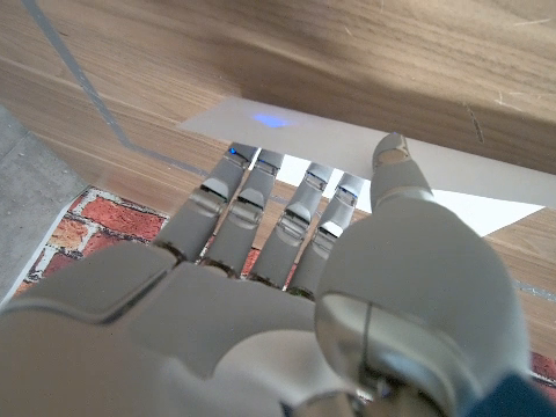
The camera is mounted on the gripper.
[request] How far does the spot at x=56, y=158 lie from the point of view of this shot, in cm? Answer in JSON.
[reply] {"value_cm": 55.8}
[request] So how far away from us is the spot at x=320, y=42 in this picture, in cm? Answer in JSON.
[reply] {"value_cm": 17.6}
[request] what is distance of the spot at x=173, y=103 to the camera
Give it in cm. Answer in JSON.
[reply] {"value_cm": 28.5}
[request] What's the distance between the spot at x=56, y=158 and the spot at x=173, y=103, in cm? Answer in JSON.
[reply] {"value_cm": 43.4}
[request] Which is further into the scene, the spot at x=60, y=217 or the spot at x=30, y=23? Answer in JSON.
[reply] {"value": "spot at x=60, y=217"}
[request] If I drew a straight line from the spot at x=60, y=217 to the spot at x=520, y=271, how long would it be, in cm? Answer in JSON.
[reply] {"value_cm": 84.6}
